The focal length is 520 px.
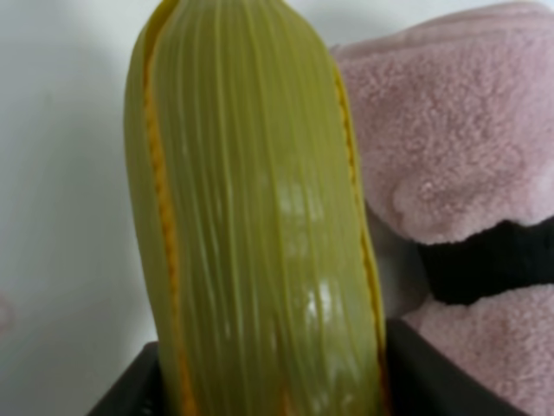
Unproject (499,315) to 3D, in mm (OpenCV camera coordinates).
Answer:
(78, 38, 185)

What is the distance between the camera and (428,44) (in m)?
0.184

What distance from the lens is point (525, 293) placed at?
0.184 metres

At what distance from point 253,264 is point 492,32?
0.458 ft

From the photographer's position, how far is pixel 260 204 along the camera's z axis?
0.081m

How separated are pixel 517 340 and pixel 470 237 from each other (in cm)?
3.8

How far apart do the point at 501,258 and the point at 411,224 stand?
0.110ft

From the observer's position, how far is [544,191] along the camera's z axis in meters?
0.180

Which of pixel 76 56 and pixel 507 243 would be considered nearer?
pixel 76 56

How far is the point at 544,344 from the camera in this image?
17.6 cm

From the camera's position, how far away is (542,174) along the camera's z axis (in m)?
0.177

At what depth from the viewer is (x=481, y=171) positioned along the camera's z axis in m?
0.178

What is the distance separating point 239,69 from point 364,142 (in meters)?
0.119

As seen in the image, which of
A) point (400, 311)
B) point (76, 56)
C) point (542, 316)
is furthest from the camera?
point (400, 311)

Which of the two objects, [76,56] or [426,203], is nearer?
[76,56]

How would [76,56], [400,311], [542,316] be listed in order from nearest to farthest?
[76,56] → [542,316] → [400,311]

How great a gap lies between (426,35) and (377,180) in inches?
2.11

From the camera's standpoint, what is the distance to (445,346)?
0.194 metres

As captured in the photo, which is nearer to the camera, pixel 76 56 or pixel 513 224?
pixel 76 56

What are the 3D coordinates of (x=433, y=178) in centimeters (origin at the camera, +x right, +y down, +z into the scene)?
(5.5, -0.9, 18.3)

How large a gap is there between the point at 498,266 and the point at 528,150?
4.3 cm

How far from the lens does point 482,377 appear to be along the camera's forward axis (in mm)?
181

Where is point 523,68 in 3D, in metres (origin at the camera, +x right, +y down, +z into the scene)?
(0.081, -0.044, 0.173)
